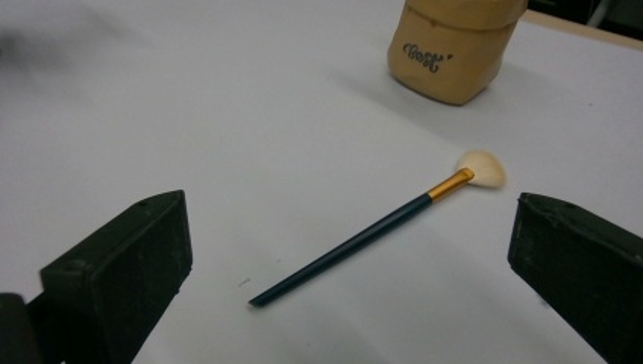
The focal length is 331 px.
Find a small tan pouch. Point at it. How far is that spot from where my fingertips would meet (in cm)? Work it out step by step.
Where the fingertips would meet: pixel (347, 201), depth ≈ 11.2 cm
Small tan pouch: pixel (452, 47), depth ≈ 21.7 cm
Forward = object depth − fingertip depth = 21.7 − 11.2 = 10.5 cm
Right of the fingertips ≈ 7.8 cm
Down from the fingertips ≈ -9.5 cm
Straight-line distance = √(forward² + right² + down²) = √(10.5² + 7.8² + (-9.5)²) = 16.2 cm
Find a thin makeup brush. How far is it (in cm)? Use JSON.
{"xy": [367, 236], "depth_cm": 16.9}
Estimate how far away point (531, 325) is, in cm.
14.3
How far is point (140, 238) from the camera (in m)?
0.066
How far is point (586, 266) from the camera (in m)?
0.069
